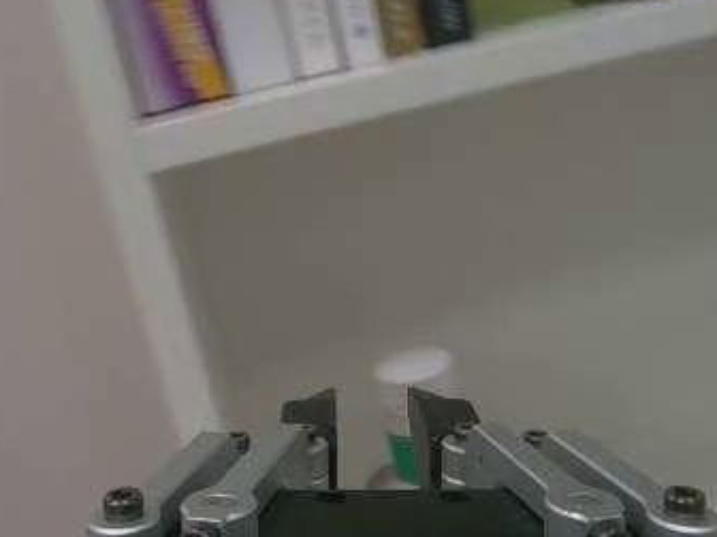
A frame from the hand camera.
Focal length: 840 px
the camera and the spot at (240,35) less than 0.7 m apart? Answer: yes
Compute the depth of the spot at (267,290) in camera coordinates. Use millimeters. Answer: 599 mm
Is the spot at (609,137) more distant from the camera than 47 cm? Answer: yes
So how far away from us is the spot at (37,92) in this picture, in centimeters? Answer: 54.3 cm
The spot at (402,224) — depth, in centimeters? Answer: 60.8 cm
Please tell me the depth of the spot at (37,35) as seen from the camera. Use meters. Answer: 0.534 m
